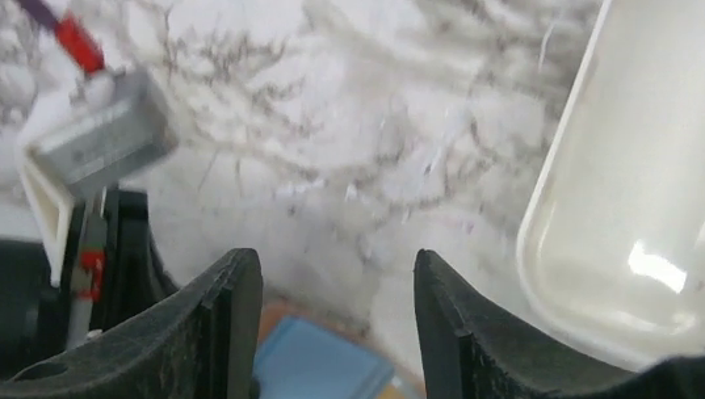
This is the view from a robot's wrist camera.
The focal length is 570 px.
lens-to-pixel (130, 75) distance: 187 millimetres.
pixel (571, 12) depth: 312 millimetres.
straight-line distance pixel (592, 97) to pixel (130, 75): 233 millimetres.
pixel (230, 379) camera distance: 115 millimetres.
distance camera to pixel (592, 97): 302 millimetres.
